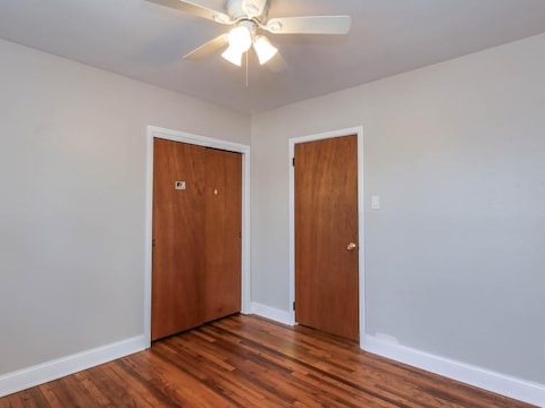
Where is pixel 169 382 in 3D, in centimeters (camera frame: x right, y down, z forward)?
(-77, 133, 232)

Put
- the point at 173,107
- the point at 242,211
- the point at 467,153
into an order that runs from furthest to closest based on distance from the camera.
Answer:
1. the point at 242,211
2. the point at 173,107
3. the point at 467,153

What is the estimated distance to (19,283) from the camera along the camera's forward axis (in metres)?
2.22

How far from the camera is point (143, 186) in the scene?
2912 millimetres

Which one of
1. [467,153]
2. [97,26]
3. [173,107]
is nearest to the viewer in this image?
[97,26]

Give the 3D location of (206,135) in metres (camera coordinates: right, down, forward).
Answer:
(-0.73, -0.75, 3.41)

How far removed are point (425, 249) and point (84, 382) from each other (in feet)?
9.32

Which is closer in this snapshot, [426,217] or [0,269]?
[0,269]

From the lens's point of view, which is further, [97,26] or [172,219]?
[172,219]

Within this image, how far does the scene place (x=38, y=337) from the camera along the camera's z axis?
2.29 metres

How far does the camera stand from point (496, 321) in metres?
2.27

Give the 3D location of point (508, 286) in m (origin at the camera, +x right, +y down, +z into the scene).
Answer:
(1.67, 0.58, 2.24)

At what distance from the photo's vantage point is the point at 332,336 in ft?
10.4

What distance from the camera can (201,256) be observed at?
3414 mm

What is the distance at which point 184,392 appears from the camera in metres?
2.19

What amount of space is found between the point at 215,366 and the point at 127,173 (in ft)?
5.99

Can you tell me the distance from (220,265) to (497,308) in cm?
260

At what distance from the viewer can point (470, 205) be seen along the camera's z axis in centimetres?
240

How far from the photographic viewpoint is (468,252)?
240cm

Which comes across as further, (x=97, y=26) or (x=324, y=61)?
(x=324, y=61)

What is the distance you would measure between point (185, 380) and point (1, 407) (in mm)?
1150

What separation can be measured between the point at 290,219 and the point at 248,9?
2.26 meters

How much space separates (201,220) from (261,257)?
90 cm
